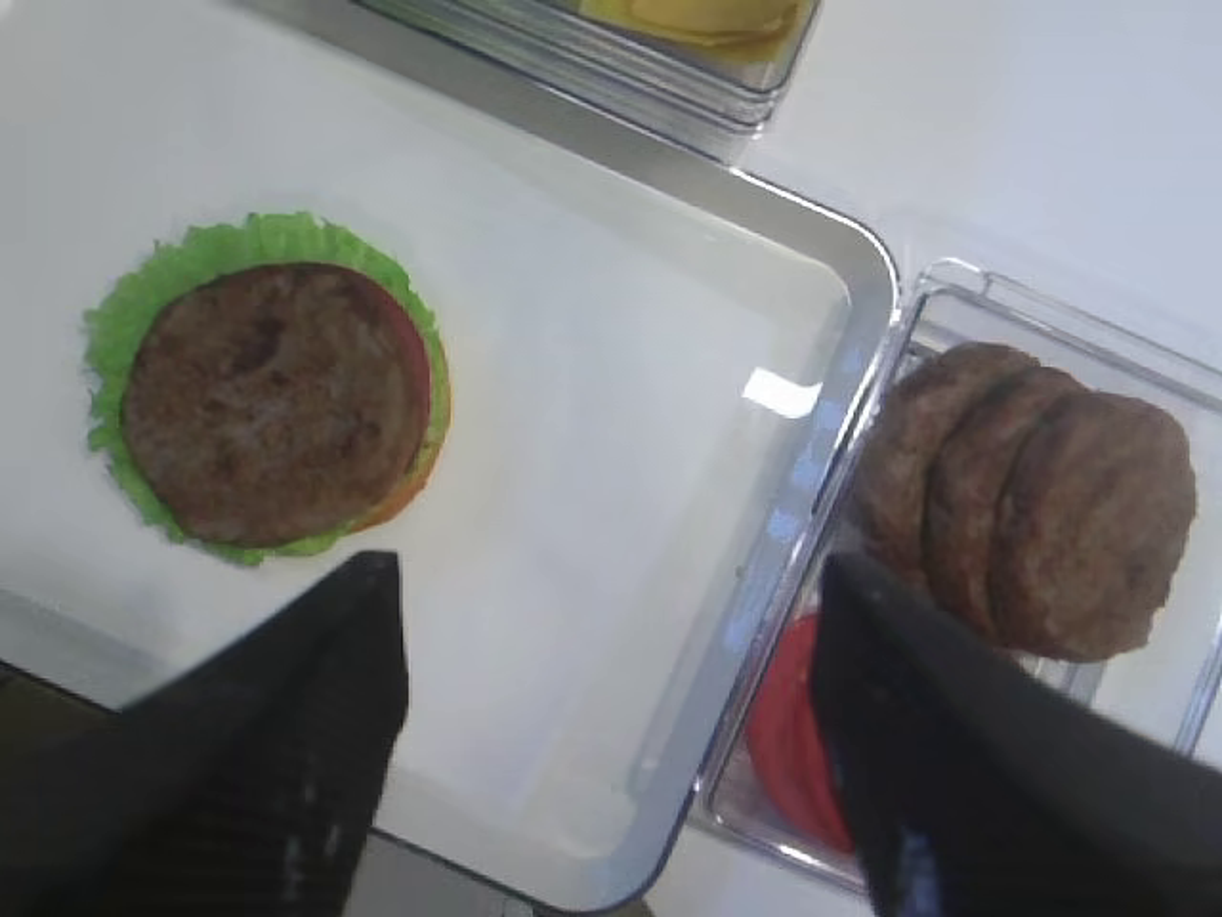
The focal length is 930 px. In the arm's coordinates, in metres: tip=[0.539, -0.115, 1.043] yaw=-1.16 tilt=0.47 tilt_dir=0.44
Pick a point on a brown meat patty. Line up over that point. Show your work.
Brown meat patty: at (974, 463)
Where the gripper would land: (617, 552)
Gap right in the picture ≈ 0.108 m
Gap up in the picture ≈ 0.029 m
Picture right, in the arm's axes = (cos(yaw), sin(yaw)) = (cos(-1.16), sin(-1.16)) = (0.399, -0.917)
Picture up, in the arm's axes = (-sin(yaw), cos(yaw)) = (0.917, 0.399)
Move = gap right × picture right + gap up × picture up = 0.108 × (0.399, -0.917) + 0.029 × (0.917, 0.399) = (0.070, -0.087) m
Target = tip + move = (0.539, -0.115) + (0.070, -0.087) = (0.609, -0.202) m
Distance to move = √(0.070² + (-0.087)²) = 0.112 m
Lined up before the move (within 0.02 m)? 0.112 ≥ 0.02, so no
